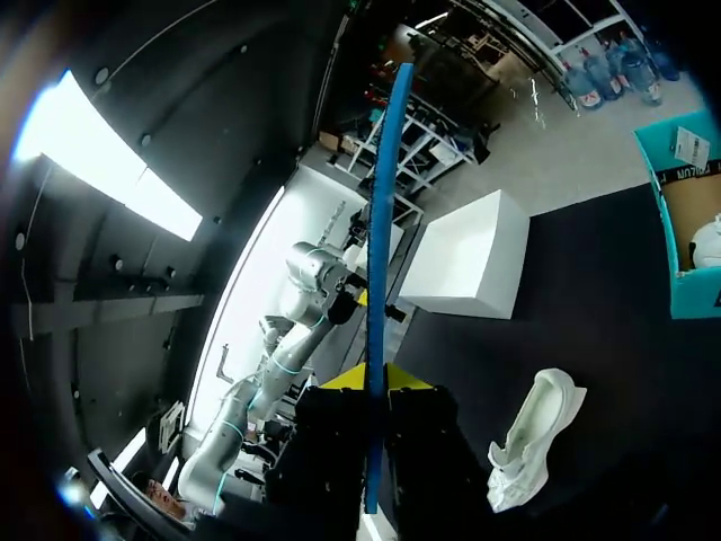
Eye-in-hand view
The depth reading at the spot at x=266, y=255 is 4.4 metres.
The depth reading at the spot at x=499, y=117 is 2.7 metres.
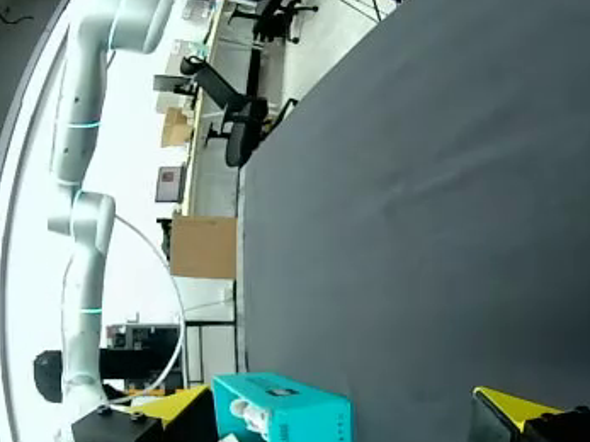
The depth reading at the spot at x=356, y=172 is 0.6 metres.
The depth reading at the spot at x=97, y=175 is 3.2 metres.
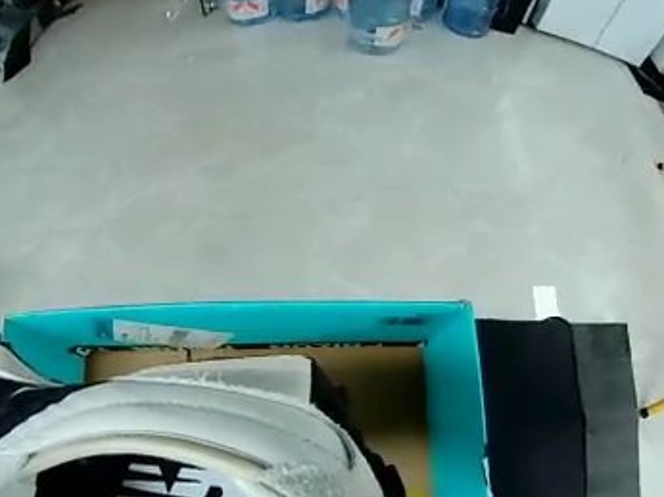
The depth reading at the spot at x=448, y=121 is 1.6 metres.
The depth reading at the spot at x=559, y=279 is 1.3 metres.
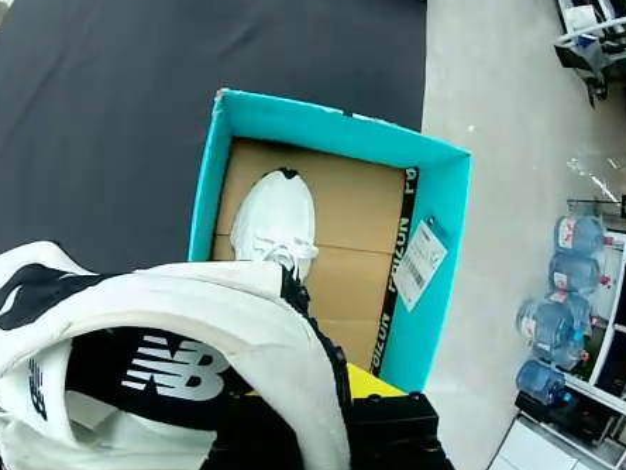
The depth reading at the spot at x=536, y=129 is 1.6 metres.
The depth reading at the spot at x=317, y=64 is 0.4 metres.
